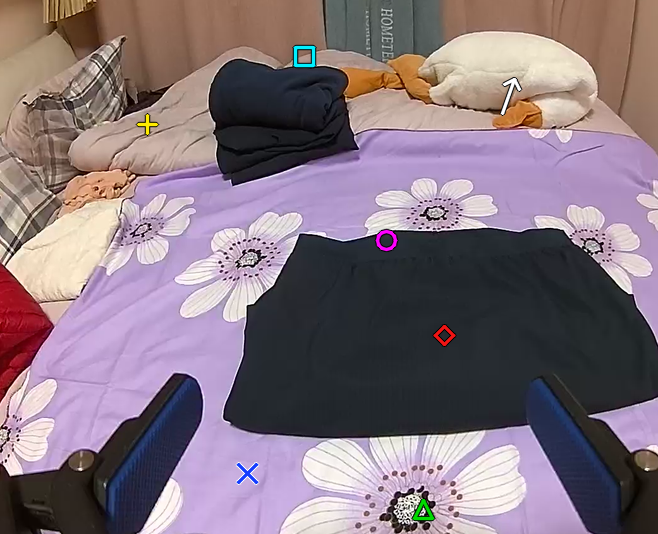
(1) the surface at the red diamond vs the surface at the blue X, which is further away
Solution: the surface at the red diamond
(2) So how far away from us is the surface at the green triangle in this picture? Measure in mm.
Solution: 304 mm
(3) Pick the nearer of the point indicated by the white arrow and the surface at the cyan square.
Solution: the point indicated by the white arrow
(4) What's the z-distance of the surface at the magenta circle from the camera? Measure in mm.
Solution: 583 mm
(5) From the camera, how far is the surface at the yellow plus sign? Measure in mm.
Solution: 964 mm
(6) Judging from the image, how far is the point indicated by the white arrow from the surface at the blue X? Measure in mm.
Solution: 942 mm
